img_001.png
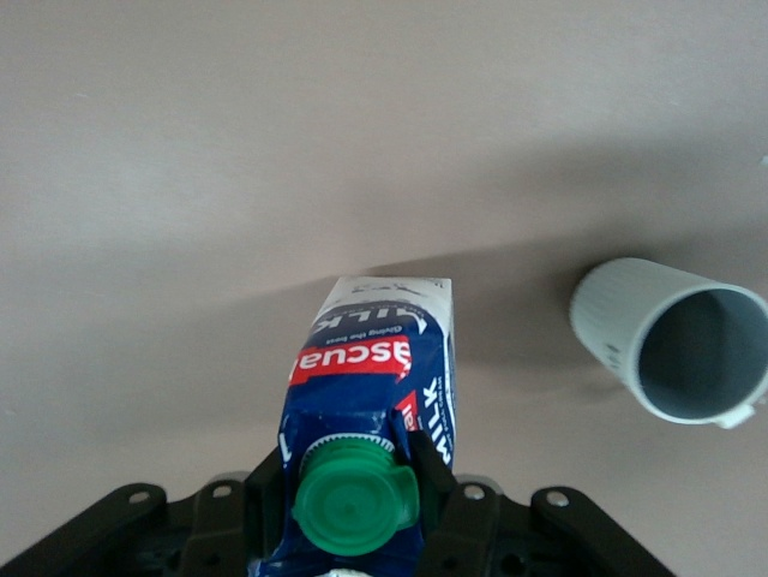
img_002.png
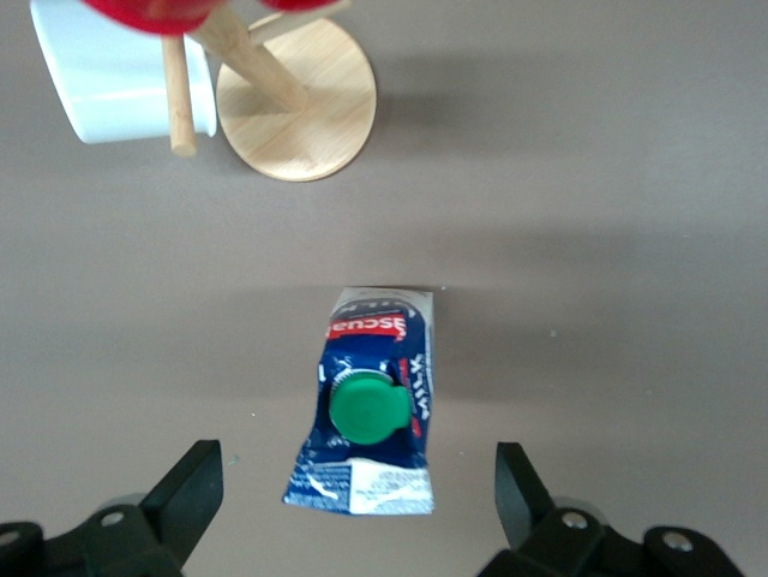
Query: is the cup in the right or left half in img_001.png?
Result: right
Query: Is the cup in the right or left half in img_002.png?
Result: left
